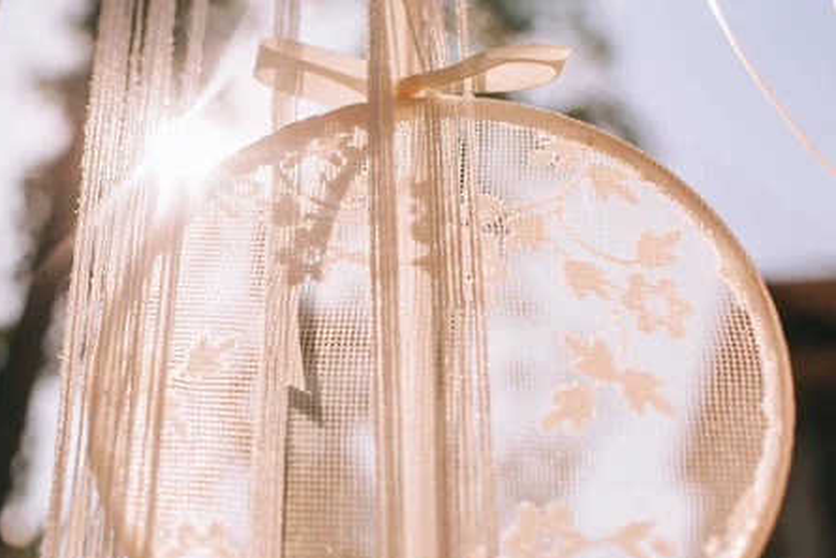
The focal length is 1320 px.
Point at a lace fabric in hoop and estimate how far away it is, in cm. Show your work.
Pixel: (564, 412)
Endpoints: (96, 418), (789, 412)
Apparent size = √((789 - 96)² + (418 - 412)²) = 693 px
Actual size ≈ 19.5 cm
Depth = focal length × actual size / apparent size = 1320 × 19.5 / 693 = 37.1 cm
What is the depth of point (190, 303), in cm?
39.6
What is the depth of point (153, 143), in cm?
38.9
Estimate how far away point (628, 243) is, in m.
0.39
